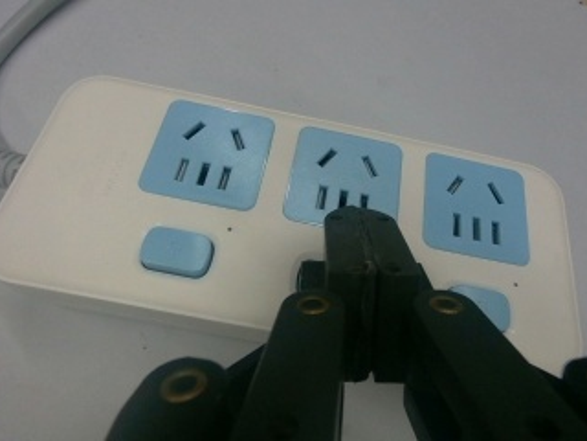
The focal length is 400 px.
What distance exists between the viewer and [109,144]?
0.122 m

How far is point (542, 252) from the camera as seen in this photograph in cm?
11.7

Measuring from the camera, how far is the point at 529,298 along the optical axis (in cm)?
11.1

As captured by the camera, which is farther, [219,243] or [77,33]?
[77,33]

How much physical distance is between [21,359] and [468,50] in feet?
0.731

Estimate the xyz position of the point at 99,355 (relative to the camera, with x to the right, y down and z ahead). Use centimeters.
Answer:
(-5.8, 4.1, 12.5)

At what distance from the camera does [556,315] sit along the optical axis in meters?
0.109

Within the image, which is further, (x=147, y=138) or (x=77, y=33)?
(x=77, y=33)

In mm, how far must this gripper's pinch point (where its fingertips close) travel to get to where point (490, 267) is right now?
42

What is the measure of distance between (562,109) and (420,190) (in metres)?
0.116

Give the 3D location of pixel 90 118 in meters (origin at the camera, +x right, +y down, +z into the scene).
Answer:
(-0.062, -0.031, 0.126)

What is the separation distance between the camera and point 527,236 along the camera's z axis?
11.9 cm

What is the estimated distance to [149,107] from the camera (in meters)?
0.129

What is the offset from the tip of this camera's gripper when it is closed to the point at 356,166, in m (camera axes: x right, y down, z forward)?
(0.004, -0.023, 0.013)

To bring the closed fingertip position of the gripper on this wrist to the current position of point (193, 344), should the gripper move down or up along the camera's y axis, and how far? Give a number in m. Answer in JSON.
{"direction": "down", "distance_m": 0.033}

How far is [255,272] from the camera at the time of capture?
108mm

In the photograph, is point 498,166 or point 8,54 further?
point 8,54

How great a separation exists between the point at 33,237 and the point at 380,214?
0.094 meters

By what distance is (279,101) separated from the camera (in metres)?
0.171

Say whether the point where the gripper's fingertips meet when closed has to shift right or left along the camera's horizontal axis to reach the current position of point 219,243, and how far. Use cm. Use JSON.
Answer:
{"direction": "left", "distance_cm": 3.7}

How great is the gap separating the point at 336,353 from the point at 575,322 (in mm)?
90

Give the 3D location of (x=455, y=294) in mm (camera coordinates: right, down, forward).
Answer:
(30, 14, 72)

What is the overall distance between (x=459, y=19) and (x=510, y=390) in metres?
0.209

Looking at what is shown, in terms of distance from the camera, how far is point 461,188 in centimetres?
12.4

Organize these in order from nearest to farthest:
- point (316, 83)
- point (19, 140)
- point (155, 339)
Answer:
point (155, 339) < point (19, 140) < point (316, 83)

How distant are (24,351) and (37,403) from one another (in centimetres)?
1.6

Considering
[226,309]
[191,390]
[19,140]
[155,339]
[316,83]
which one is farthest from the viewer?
[316,83]
